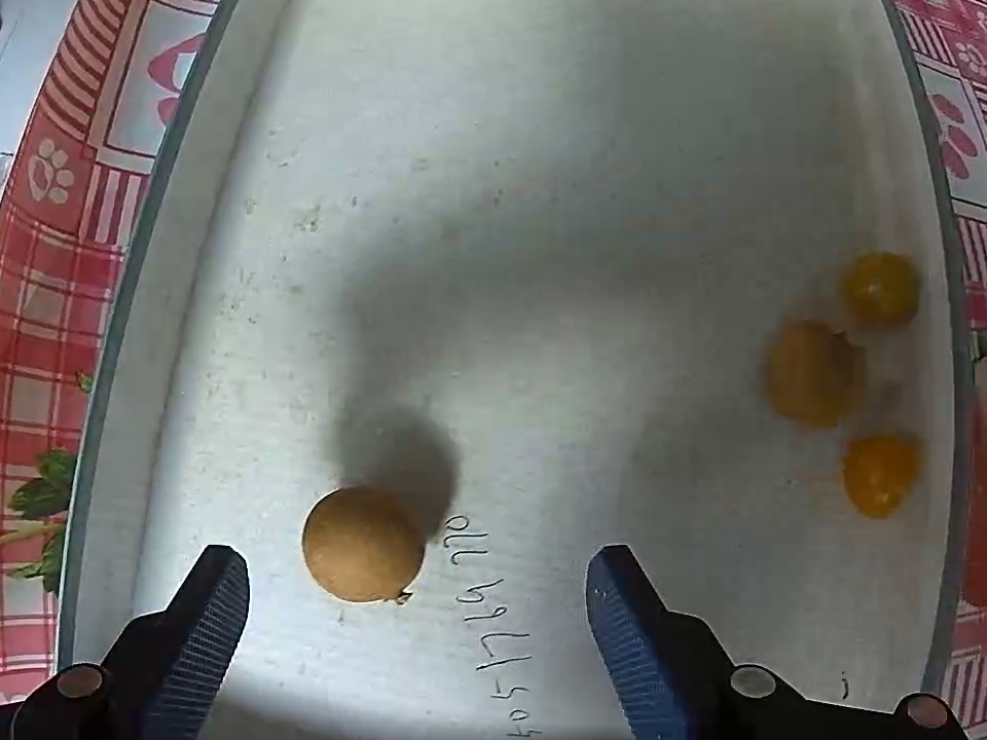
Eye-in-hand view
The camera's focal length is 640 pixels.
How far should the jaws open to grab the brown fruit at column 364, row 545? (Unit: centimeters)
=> The brown fruit at column 364, row 545: about 2.7 centimeters.
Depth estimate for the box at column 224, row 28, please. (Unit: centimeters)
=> Somewhere near 15.5 centimeters.
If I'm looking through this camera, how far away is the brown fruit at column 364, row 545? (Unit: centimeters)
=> It's about 13.2 centimeters away.
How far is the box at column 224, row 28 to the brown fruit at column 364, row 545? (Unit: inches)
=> Close to 5.7 inches.
